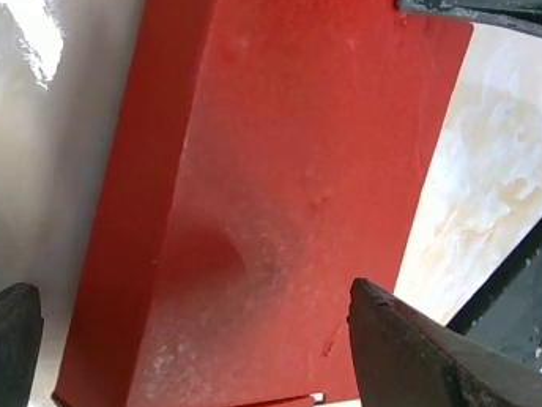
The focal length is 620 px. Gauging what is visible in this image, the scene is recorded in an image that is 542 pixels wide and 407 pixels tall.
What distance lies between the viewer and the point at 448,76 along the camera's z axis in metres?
0.20

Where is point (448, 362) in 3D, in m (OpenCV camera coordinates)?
(0.027, 0.024, 0.097)

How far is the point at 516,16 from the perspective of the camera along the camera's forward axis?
17.1cm

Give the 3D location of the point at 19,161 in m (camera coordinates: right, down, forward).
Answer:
(-0.056, -0.010, 0.133)

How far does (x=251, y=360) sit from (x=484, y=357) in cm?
7.0

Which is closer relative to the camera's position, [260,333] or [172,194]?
[172,194]

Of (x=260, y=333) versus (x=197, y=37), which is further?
(x=260, y=333)

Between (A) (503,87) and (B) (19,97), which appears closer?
(B) (19,97)

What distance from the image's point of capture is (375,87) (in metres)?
0.17

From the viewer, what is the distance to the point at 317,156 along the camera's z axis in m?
0.16

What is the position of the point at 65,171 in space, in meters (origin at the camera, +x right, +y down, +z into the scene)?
(-0.049, -0.008, 0.142)

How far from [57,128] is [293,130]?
2.19 inches

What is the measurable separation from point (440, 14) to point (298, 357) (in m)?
0.10

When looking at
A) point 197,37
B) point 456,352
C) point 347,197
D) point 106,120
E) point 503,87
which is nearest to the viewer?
point 456,352

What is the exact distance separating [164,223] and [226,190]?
1.7cm

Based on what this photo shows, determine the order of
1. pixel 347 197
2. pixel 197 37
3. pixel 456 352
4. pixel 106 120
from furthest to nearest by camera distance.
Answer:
pixel 347 197, pixel 106 120, pixel 197 37, pixel 456 352

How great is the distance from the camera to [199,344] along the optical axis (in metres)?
0.14

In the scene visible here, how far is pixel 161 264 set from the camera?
127mm

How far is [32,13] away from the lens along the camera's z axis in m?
0.12

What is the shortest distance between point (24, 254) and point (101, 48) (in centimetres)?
5.2

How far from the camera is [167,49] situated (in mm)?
131

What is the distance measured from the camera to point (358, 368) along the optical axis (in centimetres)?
14.2

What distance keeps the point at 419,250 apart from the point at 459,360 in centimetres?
18.6
